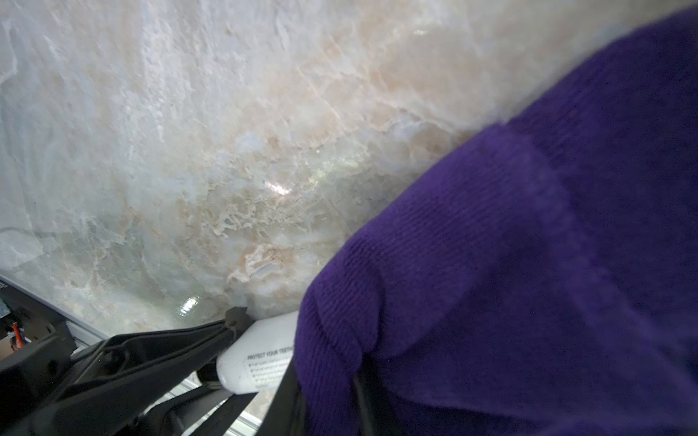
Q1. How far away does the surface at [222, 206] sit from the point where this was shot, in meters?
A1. 0.123 meters.

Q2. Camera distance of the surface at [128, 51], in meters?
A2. 0.104 meters.

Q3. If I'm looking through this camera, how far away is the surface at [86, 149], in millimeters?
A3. 136 millimeters.

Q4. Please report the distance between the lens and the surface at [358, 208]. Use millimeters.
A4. 101 millimeters.

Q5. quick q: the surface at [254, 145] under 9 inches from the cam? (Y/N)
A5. Y.

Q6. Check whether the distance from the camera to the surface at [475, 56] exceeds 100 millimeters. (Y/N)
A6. N.

